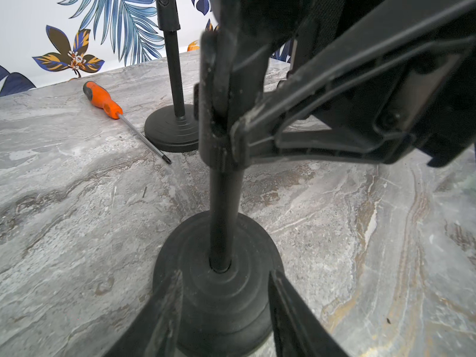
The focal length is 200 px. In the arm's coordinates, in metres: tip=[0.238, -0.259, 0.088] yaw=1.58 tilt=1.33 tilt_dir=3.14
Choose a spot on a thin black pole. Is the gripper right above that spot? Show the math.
Thin black pole: pixel (222, 217)
Spot straight below the gripper: (222, 322)
Gap right in the picture ≈ -0.003 m
Gap up in the picture ≈ 0.026 m
Picture right, in the arm's axes = (cos(yaw), sin(yaw)) = (cos(1.58), sin(1.58)) = (-0.009, 1.000)
Picture up, in the arm's axes = (-sin(yaw), cos(yaw)) = (-1.000, -0.009)
Move = gap right × picture right + gap up × picture up = -0.003 × (-0.009, 1.000) + 0.026 × (-1.000, -0.009) = (-0.026, -0.003) m
New position = tip + move = (0.238, -0.259) + (-0.026, -0.003) = (0.212, -0.262) m
Length of the move = √((-0.026)² + (-0.003)²) = 0.026 m
Lined up (within 0.02 m)? 0.026 ≥ 0.02, so no
